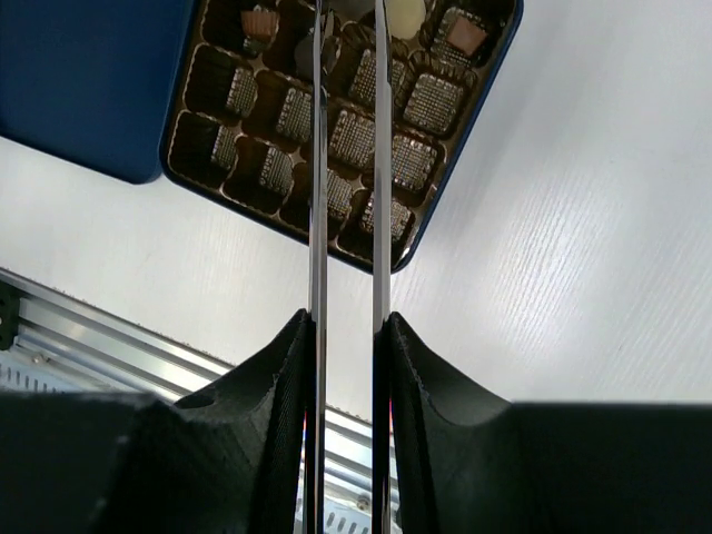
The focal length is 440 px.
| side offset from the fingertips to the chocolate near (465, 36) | Right by 2.5 inches |
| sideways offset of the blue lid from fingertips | Left by 8.4 inches |
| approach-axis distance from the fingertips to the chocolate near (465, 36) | 7.1 inches |
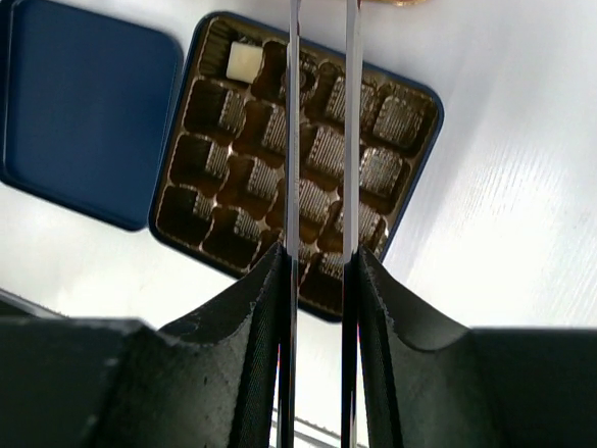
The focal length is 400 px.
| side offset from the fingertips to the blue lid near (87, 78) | Left by 8.7 inches |
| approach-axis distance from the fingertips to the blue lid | 9.5 inches |
